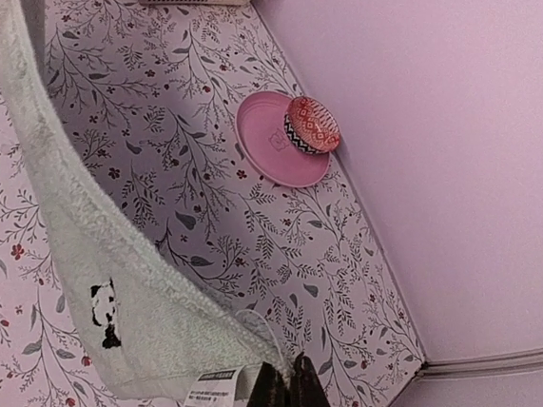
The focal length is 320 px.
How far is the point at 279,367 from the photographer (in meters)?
0.08

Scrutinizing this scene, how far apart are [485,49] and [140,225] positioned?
0.57 meters

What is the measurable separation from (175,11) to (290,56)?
28.1 cm

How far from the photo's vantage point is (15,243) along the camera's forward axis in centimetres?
30.8

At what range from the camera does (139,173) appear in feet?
1.41

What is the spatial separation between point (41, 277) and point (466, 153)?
63.7 cm

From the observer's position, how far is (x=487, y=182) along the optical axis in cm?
44.6

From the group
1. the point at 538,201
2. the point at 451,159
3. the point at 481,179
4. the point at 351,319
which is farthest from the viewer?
the point at 351,319

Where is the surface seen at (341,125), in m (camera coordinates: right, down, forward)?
(0.145, -0.162, 0.646)

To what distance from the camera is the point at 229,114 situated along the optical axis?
0.55m

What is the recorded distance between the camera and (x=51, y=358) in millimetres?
286

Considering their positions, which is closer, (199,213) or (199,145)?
(199,213)

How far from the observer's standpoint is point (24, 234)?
31.7 centimetres

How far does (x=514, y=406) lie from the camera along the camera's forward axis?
0.35m

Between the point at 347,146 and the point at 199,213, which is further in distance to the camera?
the point at 347,146

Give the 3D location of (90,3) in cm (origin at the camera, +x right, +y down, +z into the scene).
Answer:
(-35.0, -38.1, 47.4)

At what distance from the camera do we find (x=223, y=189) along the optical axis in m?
0.49

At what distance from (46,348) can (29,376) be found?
0.04 meters

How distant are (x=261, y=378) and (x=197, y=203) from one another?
15.71 inches

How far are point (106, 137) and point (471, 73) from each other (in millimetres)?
563

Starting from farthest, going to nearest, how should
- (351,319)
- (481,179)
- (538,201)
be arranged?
(351,319) → (481,179) → (538,201)

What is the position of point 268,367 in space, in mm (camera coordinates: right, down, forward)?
(-1, 45, 82)

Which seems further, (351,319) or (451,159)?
(351,319)
